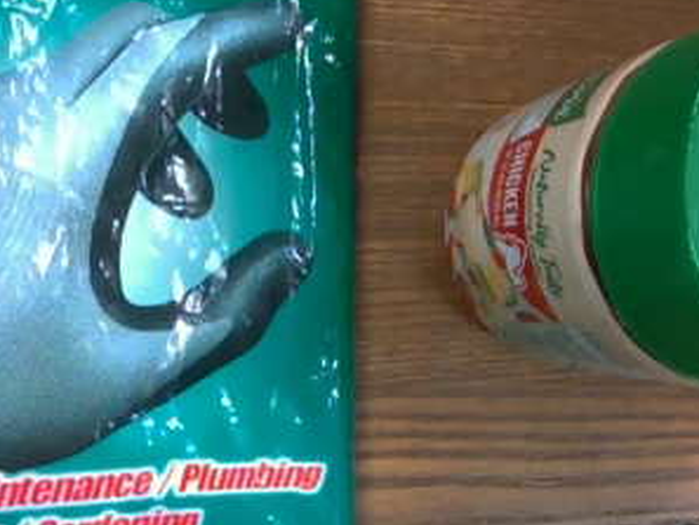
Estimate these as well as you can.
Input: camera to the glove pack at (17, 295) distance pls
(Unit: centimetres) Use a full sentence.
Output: The distance between the lens and the glove pack at (17, 295) is 15.1 centimeters.
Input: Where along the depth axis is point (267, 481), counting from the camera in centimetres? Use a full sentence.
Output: The depth of point (267, 481) is 16.5 centimeters.
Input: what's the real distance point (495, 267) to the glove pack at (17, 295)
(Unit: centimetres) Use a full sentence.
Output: Point (495, 267) and the glove pack at (17, 295) are 10.2 centimeters apart.
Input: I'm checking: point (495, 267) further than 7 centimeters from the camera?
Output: yes
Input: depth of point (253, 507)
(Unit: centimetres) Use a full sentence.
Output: Point (253, 507) lies at roughly 16.4 centimeters from the camera.
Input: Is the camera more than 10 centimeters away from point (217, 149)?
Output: yes
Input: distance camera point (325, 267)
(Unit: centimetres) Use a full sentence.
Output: The distance from the camera to point (325, 267) is 17.4 centimeters.
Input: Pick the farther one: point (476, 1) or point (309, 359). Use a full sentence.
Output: For point (476, 1) versus point (309, 359), the deeper object is point (476, 1).
